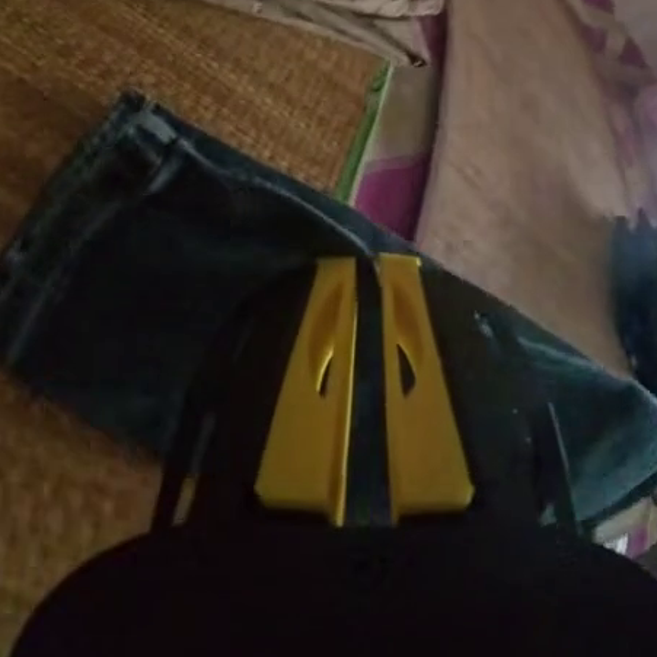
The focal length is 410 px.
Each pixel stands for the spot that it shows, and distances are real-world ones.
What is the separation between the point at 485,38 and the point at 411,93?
33.4 cm

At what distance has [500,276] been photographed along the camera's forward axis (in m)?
0.50

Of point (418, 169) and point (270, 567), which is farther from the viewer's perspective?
point (418, 169)

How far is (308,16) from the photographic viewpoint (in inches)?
12.48

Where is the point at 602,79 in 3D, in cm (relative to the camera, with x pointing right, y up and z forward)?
(109.8, 96.9, 120.4)

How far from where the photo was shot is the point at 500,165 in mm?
540

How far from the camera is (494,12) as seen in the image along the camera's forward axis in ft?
2.12

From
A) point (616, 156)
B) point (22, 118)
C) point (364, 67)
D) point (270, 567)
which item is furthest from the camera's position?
point (616, 156)

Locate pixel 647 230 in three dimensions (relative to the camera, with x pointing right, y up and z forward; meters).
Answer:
(0.744, 0.201, 0.758)

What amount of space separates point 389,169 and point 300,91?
13.4 cm

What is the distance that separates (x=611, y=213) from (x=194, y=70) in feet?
3.45

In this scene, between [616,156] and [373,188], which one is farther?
[616,156]

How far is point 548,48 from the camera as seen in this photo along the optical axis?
828mm

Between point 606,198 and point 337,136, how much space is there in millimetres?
909

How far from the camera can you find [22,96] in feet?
0.63

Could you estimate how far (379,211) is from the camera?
39.5cm

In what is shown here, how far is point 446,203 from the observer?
446 mm

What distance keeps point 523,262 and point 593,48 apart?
1.61m

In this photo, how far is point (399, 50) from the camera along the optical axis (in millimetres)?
398

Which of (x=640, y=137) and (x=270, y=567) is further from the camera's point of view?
(x=640, y=137)

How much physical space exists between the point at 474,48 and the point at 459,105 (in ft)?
0.59

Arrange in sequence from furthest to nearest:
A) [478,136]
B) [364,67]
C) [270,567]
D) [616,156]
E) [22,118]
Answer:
[616,156], [478,136], [364,67], [22,118], [270,567]

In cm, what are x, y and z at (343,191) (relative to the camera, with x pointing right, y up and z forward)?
(1.1, 11.8, 34.4)
